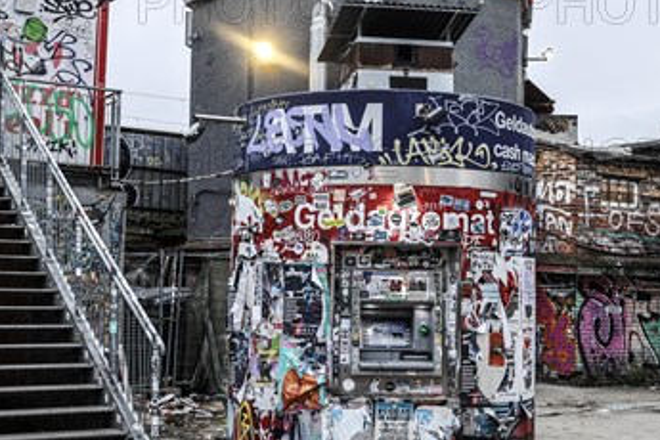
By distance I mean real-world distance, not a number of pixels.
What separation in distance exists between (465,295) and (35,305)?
14.9 ft

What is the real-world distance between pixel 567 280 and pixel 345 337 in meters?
12.7

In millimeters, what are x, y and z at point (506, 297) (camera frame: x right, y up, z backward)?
(1621, -713, -8797)

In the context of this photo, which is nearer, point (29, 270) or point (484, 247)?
point (484, 247)

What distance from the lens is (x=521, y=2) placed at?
66.7 ft

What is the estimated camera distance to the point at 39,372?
904cm

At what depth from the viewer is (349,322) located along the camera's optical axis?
8.46 meters

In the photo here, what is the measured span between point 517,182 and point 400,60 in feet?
8.21

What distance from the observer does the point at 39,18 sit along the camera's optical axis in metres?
14.3

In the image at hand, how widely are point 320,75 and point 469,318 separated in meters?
8.36

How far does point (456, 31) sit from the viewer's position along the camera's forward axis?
421 inches

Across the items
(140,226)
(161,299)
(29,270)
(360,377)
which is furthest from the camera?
(140,226)

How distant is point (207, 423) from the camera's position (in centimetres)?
1266

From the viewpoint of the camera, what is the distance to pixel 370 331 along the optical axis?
28.0 feet

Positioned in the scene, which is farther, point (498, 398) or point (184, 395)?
point (184, 395)

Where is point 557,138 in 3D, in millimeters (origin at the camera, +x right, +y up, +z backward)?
(5281, 1888, -22118)

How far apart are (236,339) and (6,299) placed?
2.64 metres

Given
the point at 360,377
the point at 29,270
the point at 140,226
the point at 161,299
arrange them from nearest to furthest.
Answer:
the point at 360,377 → the point at 29,270 → the point at 161,299 → the point at 140,226

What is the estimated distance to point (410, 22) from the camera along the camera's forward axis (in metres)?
10.6

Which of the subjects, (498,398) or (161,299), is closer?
(498,398)

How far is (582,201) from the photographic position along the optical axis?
2059cm

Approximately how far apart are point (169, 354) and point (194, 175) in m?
6.28

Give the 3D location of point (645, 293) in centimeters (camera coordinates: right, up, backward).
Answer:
(695, -162, -2105)
